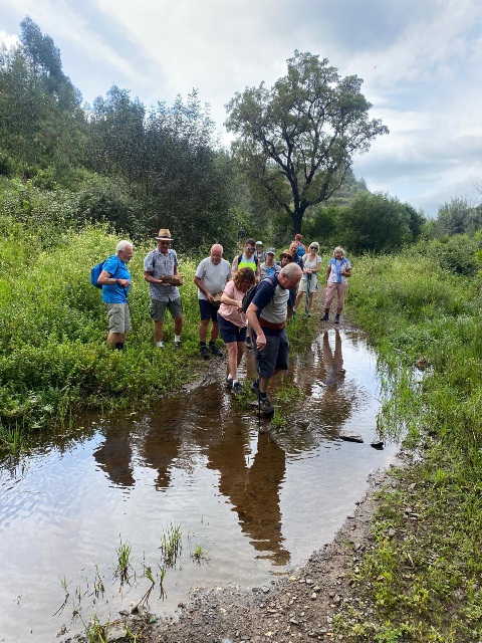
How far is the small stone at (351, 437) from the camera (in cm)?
513.7
